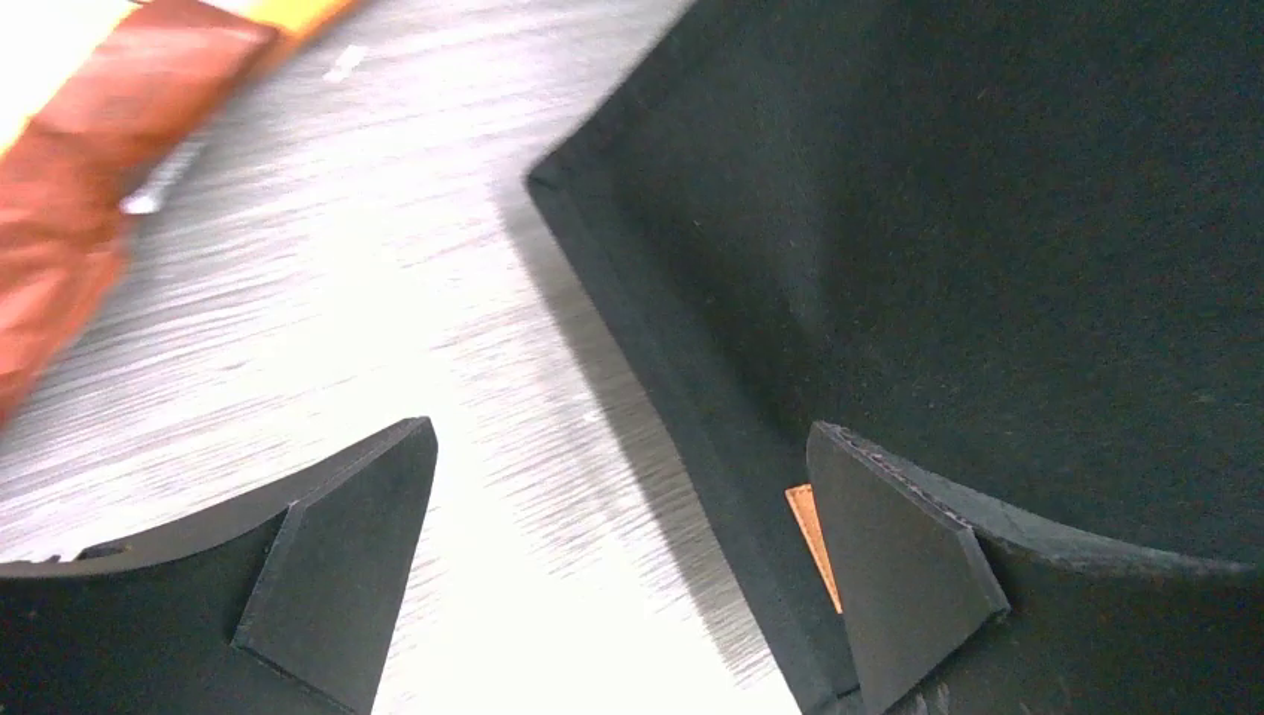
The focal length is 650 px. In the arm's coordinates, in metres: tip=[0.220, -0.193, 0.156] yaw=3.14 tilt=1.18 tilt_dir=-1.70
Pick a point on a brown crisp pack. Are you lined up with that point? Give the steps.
Brown crisp pack: at (178, 55)
Spot straight below the gripper: (524, 492)
Offset right in the image ≈ -0.128 m
Offset up in the image ≈ 0.125 m
Image right, in the arm's axes = (cos(yaw), sin(yaw)) = (cos(3.14), sin(3.14)) = (-1.000, 0.002)
Image up, in the arm's axes = (-sin(yaw), cos(yaw)) = (-0.002, -1.000)
Move = offset right × image right + offset up × image up = -0.128 × (-1.000, 0.002) + 0.125 × (-0.002, -1.000) = (0.128, -0.125) m
Goal = tip + move = (0.220, -0.193) + (0.128, -0.125) = (0.348, -0.318) m
Distance to move = √(0.128² + (-0.125)²) = 0.179 m
Lined up (within 0.02 m)? 0.179 ≥ 0.02, so no
